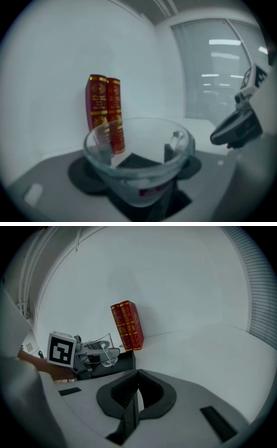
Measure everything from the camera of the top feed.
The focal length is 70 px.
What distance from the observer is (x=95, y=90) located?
15.8cm

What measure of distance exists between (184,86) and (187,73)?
0.617ft

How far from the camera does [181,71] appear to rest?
2.436 feet

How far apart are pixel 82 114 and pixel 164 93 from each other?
3.131 ft

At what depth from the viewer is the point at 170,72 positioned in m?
0.828

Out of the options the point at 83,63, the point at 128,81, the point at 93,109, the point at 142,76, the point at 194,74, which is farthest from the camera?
the point at 194,74

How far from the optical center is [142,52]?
1.741ft

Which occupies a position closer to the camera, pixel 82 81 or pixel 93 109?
pixel 93 109

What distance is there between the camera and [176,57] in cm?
74.2

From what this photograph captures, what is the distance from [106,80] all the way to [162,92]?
818 millimetres

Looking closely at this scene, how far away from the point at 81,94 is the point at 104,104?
18.5 cm

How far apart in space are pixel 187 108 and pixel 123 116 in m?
0.808

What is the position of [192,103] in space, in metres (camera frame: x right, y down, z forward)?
(0.681, -0.099, 0.725)

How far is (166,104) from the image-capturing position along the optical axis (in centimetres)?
92.3

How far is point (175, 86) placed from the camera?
824 millimetres

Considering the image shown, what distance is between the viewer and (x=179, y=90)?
0.801 m

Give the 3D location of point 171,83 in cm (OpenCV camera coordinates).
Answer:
(45.8, -37.3, 84.7)

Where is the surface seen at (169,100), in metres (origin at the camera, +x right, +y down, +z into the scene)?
(0.433, -0.152, 0.893)

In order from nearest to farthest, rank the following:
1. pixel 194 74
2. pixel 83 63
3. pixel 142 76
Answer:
pixel 83 63, pixel 142 76, pixel 194 74

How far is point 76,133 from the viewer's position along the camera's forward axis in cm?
23.3

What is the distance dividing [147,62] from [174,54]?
1.850 feet

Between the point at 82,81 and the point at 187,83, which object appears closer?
the point at 82,81

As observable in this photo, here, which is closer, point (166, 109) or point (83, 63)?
point (83, 63)
